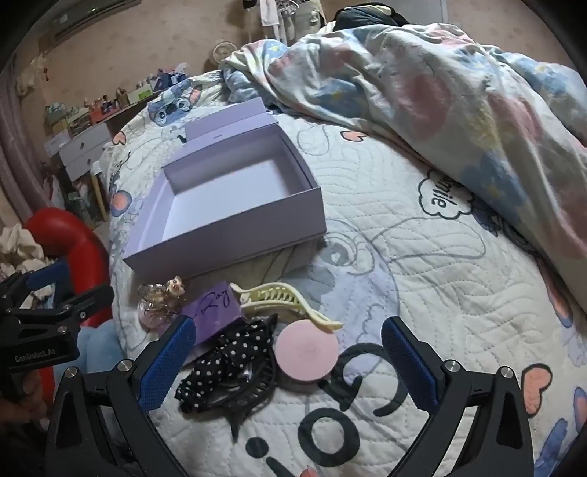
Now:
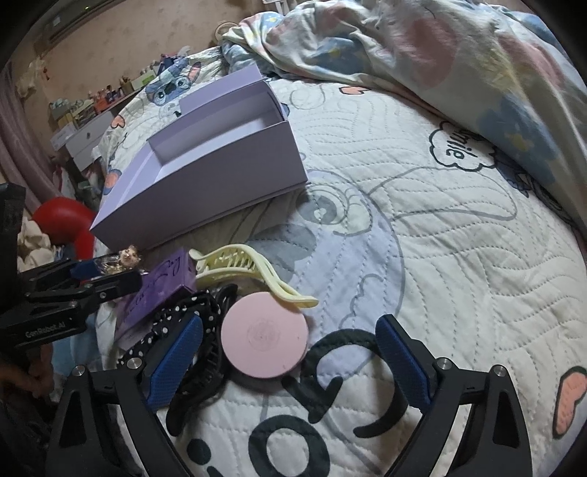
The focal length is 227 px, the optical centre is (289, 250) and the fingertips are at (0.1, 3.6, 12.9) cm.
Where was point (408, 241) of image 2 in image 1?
[401, 278]
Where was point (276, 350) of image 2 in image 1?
[318, 360]
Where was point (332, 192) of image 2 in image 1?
[344, 240]
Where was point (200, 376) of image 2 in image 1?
[257, 385]
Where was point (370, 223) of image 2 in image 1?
[373, 264]
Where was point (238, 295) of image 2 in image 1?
[279, 321]
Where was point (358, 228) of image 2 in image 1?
[364, 269]
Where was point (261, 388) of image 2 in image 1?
[303, 390]
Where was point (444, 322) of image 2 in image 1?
[428, 335]
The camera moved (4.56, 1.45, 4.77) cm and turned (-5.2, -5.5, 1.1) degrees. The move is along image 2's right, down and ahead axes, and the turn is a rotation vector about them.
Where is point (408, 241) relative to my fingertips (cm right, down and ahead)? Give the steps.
Match in image 1: (401, 278)
Lens distortion: too large to triangulate
Estimated depth ≈ 15.0 cm
Right of the camera ≈ 8.7 cm
Down from the camera ≈ -0.7 cm
From the fingertips = (right, down, depth) − fingertips = (8.7, -0.7, 15.0) − (0.1, 3.6, 12.9) = (8.6, -4.3, 2.1) cm
Between the fingers? no
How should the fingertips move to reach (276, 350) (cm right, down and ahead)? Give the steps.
Match in image 1: (318, 360)
Lens distortion: too large to triangulate
Estimated depth ≈ 11.3 cm
Right of the camera ≈ -0.7 cm
Down from the camera ≈ 5.3 cm
From the fingertips = (right, down, depth) − fingertips = (-0.7, 5.3, 11.3) − (0.1, 3.6, 12.9) = (-0.8, 1.7, -1.6) cm
Between the fingers? maybe
